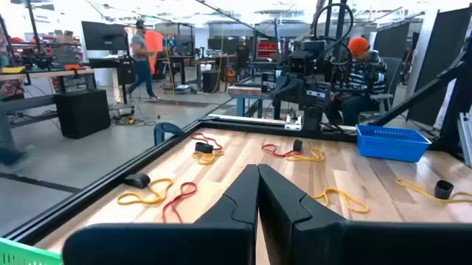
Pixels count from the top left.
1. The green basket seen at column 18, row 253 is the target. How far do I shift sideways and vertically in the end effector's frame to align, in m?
left: 0.228; down: 0.137
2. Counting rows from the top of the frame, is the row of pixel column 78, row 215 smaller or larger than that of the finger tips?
larger
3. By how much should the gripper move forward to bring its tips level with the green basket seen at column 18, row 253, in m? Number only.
0.085
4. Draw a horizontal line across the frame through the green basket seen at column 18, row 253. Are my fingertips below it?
no
